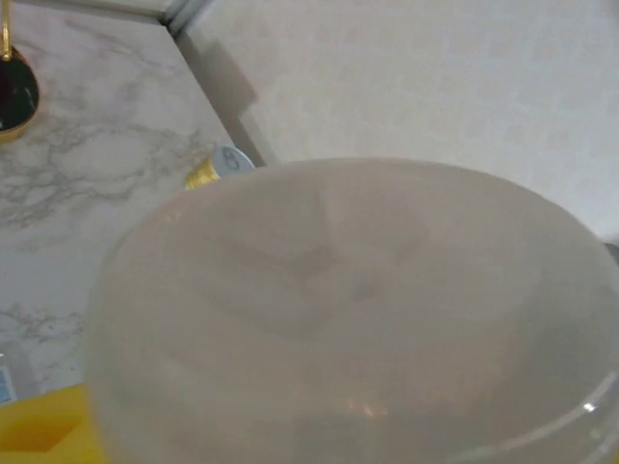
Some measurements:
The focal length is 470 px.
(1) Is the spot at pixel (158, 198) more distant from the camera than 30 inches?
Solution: no
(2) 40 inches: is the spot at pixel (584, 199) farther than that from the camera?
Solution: no
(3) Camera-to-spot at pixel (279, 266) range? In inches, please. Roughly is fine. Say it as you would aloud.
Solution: three inches
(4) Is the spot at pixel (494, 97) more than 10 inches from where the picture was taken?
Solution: yes
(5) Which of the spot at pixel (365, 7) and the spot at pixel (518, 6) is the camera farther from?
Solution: the spot at pixel (365, 7)
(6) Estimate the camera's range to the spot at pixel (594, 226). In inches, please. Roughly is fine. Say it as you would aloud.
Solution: twenty-two inches
